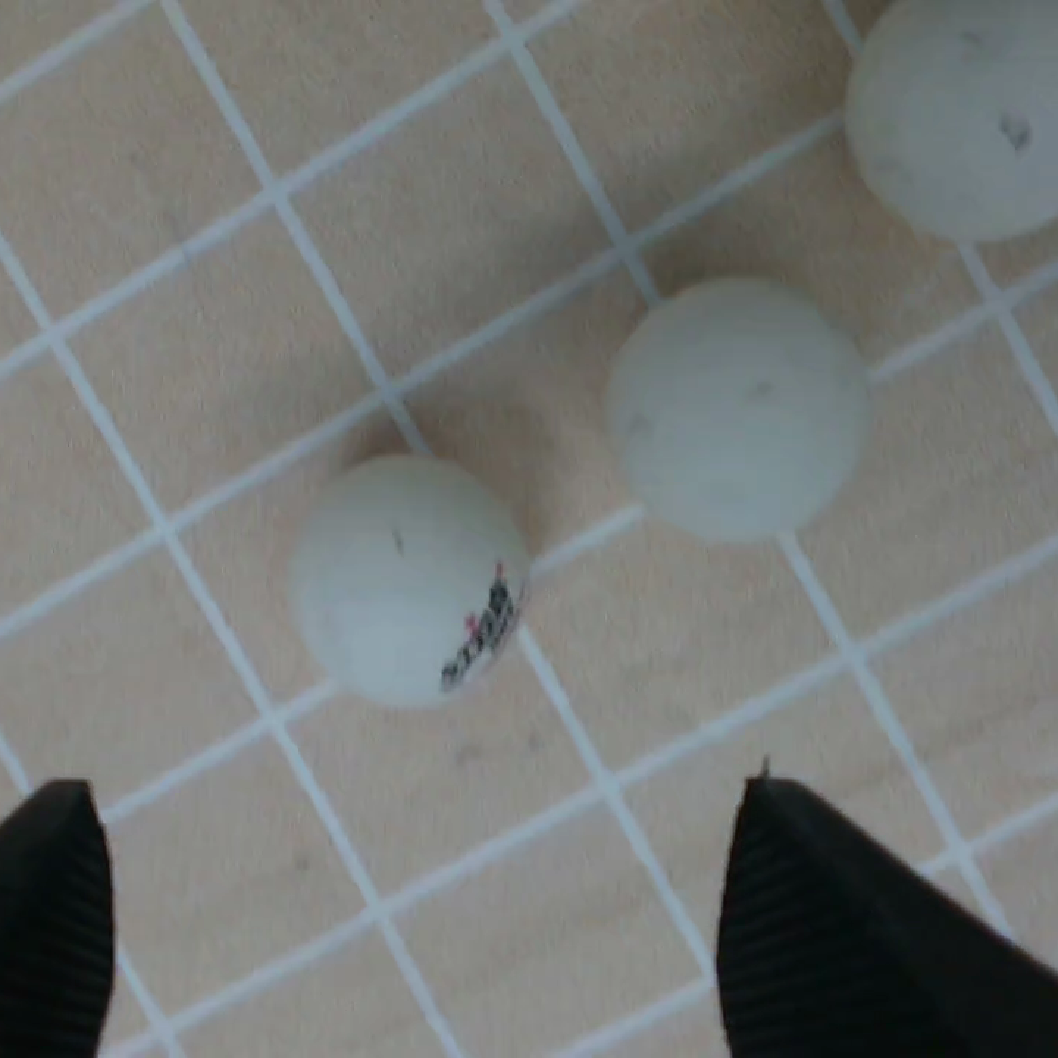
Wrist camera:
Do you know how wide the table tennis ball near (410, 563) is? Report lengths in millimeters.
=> 36 mm
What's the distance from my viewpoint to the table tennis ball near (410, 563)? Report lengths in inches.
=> 7.9 in
